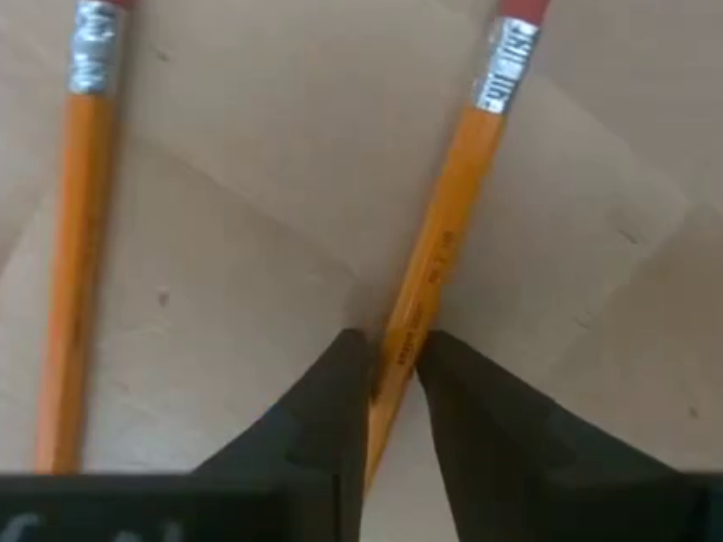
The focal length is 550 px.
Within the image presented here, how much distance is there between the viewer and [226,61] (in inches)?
3.07

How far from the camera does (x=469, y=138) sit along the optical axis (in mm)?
82

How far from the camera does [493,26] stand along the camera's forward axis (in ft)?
0.26

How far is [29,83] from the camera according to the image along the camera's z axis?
77mm

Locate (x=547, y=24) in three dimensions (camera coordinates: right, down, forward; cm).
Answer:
(2.7, -3.6, 7.9)

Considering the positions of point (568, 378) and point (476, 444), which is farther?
point (568, 378)

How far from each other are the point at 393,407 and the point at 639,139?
0.06m

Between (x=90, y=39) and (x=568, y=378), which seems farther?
(x=568, y=378)

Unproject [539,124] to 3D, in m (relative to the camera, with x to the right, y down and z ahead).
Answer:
(0.027, -0.022, 0.084)

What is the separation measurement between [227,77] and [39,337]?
2.08 inches

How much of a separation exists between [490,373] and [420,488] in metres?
0.04

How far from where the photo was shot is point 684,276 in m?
0.09

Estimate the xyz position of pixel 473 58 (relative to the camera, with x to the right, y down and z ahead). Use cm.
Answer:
(1.6, -3.1, 8.0)

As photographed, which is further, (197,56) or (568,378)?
(568,378)

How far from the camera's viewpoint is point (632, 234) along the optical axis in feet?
0.30

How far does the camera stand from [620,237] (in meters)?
0.09

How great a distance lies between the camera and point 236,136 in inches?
3.21

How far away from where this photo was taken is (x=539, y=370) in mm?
98

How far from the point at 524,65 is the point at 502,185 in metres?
0.02

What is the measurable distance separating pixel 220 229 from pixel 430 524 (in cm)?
7.0

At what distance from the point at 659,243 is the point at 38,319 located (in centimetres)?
10.3
